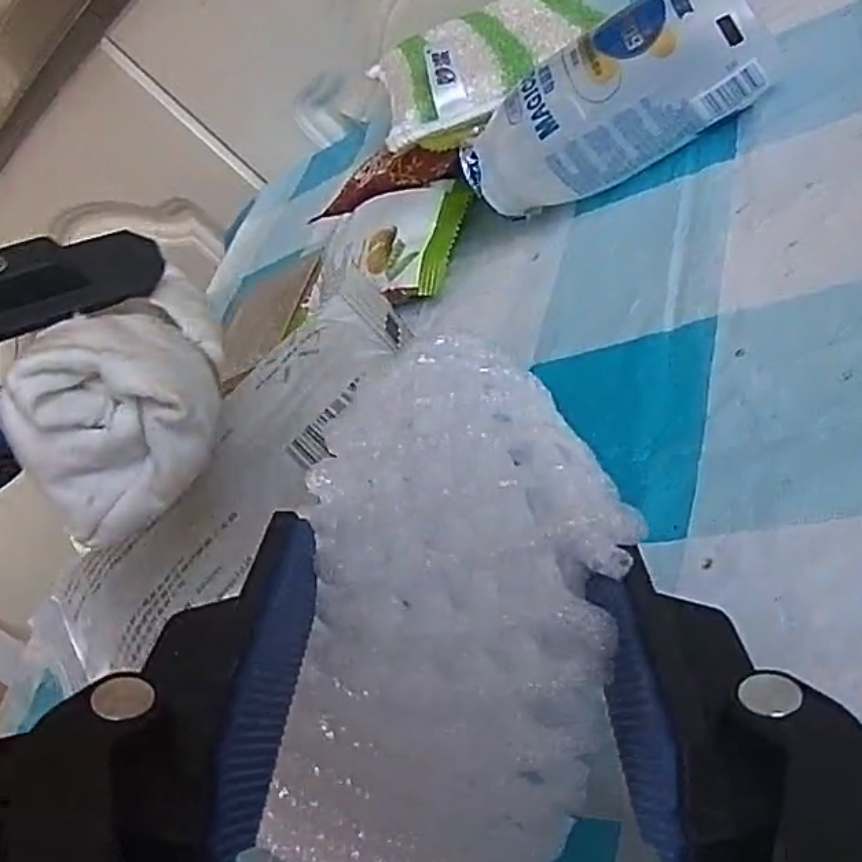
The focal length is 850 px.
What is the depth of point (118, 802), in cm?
6.3
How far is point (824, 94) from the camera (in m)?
0.209
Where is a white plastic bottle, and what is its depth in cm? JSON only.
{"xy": [686, 55], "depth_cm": 20.8}
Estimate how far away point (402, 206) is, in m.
0.298
